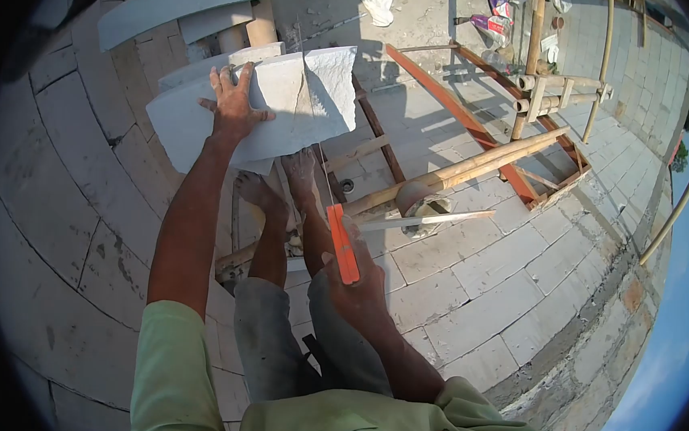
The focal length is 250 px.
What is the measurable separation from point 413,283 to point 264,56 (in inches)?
40.84

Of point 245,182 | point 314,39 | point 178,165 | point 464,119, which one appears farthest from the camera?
point 314,39

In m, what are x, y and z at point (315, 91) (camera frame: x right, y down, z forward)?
(-0.059, -0.241, 0.436)

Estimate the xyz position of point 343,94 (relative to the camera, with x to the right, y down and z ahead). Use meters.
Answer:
(-0.004, -0.254, 0.478)

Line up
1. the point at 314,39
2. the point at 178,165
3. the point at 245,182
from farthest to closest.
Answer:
1. the point at 314,39
2. the point at 245,182
3. the point at 178,165

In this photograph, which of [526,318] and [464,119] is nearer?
[526,318]

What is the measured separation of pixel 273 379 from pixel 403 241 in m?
0.99

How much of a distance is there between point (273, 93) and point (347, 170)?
3.953 ft

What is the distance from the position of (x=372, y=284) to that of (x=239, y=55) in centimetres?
49.0

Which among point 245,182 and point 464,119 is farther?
point 464,119

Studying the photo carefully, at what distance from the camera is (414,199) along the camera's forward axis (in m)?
0.98

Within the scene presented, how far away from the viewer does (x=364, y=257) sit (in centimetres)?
30.4

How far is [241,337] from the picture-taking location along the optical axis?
42.9 centimetres

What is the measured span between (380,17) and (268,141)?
2266 millimetres

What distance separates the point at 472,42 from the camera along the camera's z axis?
92.04 inches

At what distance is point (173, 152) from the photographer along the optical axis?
17.95 inches

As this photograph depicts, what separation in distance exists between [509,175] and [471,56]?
1626 millimetres

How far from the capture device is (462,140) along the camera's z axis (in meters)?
1.73

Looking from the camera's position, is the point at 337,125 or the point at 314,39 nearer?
the point at 337,125

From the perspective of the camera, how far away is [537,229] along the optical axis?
1096mm

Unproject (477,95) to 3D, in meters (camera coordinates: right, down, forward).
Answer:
(1.545, -1.404, 2.324)

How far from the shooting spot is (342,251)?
1.025 feet

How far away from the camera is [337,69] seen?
1.373 feet
